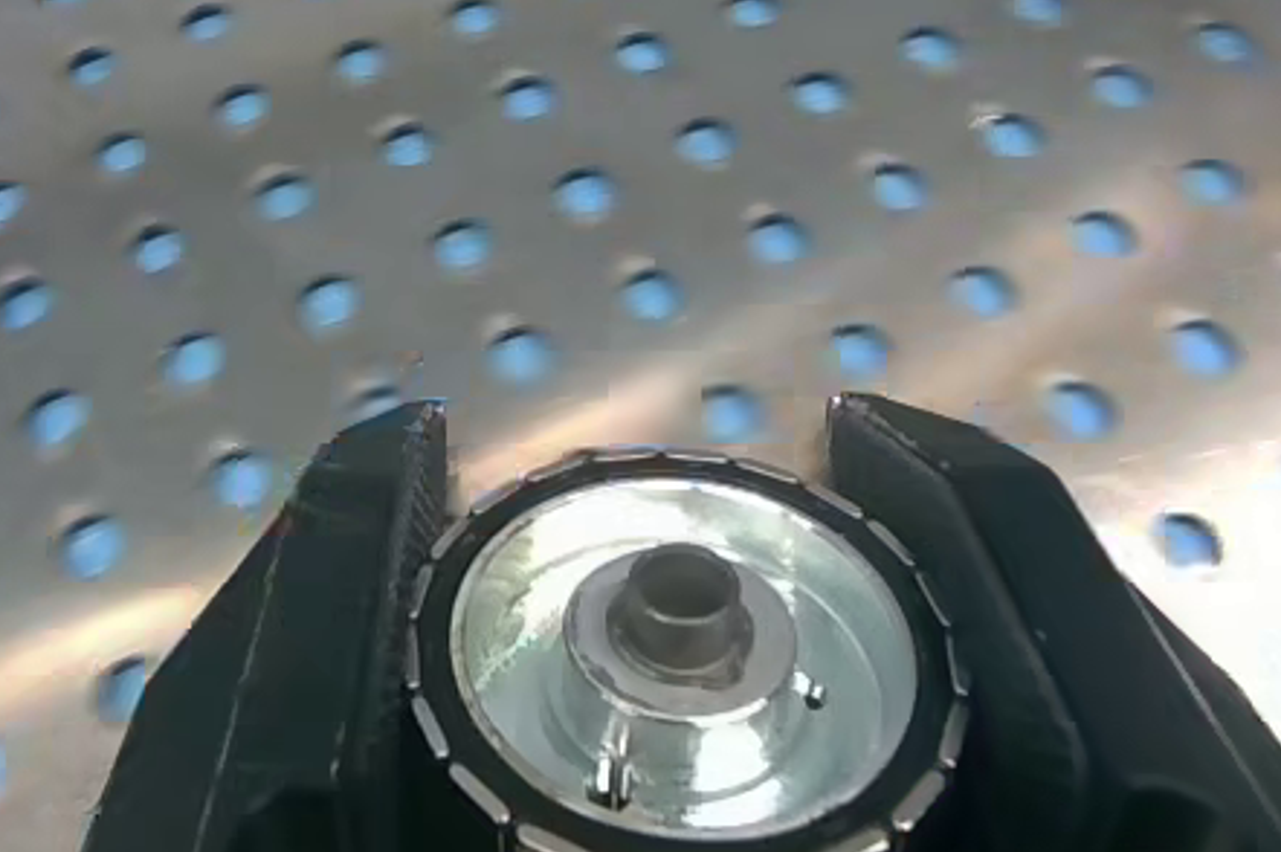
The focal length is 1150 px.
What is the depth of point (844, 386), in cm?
13.1
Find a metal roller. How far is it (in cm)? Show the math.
Pixel: (685, 679)
Edges: (418, 724), (960, 724)
Span in the image = 960 - 418 = 542 px
Actual span ≈ 3.2 cm
Distance from the camera = focal length × actual span / span in the image = 1150 × 3.2 / 542 = 6.8 cm
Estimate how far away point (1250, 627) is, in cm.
11.4
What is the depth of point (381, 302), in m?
0.141
